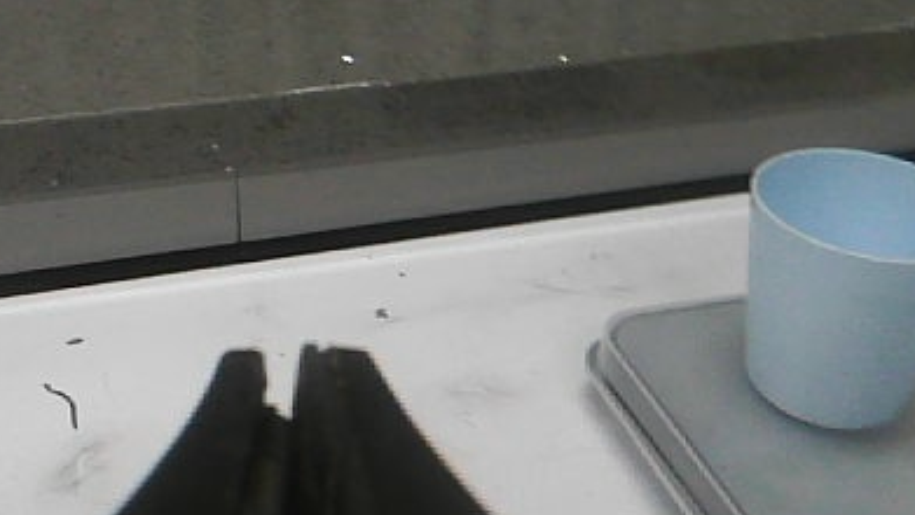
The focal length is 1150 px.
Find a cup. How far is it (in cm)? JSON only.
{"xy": [852, 284], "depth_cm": 38.4}
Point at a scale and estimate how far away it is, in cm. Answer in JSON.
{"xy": [864, 506], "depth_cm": 39.2}
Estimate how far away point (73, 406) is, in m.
0.50
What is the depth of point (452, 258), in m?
0.59
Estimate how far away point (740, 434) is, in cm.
42.3
